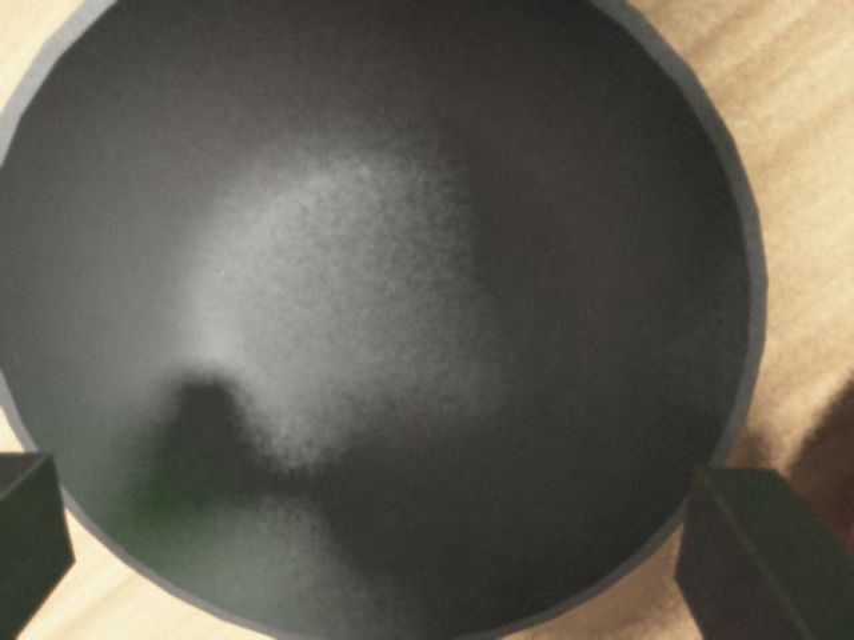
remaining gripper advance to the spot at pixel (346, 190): 0.056 m
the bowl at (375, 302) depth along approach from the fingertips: 0.056 m
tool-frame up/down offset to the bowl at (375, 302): 0.016 m up
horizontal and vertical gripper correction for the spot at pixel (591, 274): 0.043 m right and 0.024 m up
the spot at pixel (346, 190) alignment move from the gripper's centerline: 0.010 m left and 0.041 m up
